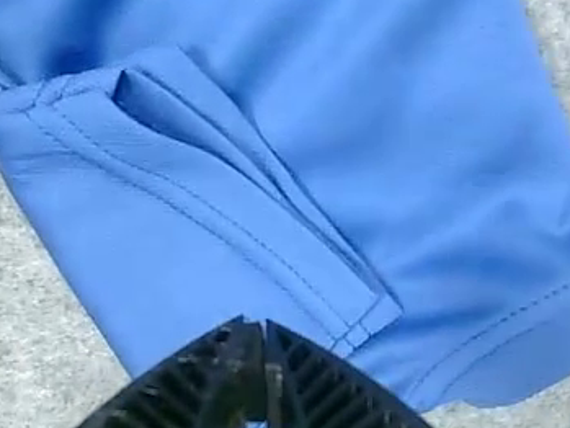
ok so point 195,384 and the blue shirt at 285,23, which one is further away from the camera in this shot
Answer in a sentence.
From the camera's viewpoint, the farther of point 195,384 and the blue shirt at 285,23 is the blue shirt at 285,23.
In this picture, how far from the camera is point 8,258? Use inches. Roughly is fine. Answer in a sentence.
Point 8,258 appears at a camera distance of 9 inches.
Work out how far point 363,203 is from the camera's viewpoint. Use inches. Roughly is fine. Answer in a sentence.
Looking through the camera, point 363,203 is about 9 inches away.
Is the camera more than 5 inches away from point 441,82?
Yes.
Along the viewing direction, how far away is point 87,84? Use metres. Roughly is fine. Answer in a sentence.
From where the picture was taken, point 87,84 is about 0.20 metres away.
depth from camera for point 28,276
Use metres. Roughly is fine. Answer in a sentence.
The distance between the lens and point 28,276 is 0.23 metres.
